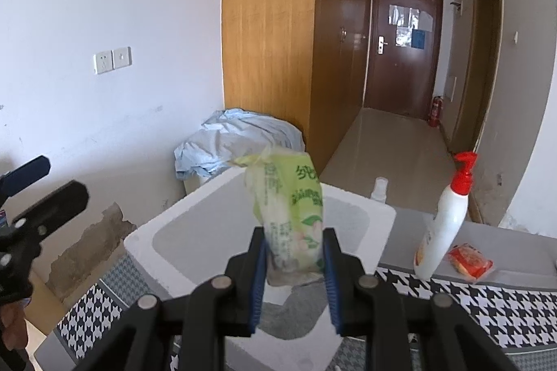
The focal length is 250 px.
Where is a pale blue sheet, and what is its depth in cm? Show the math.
Position in the image: (236, 142)
Endpoints: (174, 159), (287, 122)
Span in pixels = √((287 − 174)² + (159 − 122)²) = 119 px
Actual span ≈ 65.5 cm
Depth = focal length × actual span / span in pixels = 250 × 65.5 / 119 = 137.6 cm
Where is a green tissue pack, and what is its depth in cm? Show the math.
Position in the image: (291, 219)
Endpoints: (258, 222), (323, 204)
Span in pixels = √((323 − 258)² + (222 − 204)²) = 67 px
Actual span ≈ 3.3 cm
Depth = focal length × actual span / span in pixels = 250 × 3.3 / 67 = 12.3 cm
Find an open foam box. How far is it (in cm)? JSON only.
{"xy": [171, 239], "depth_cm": 19.6}
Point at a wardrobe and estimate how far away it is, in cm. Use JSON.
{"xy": [269, 36], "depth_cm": 124.7}
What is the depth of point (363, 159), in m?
2.240
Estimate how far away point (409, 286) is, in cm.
31.3
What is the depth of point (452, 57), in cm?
258.1
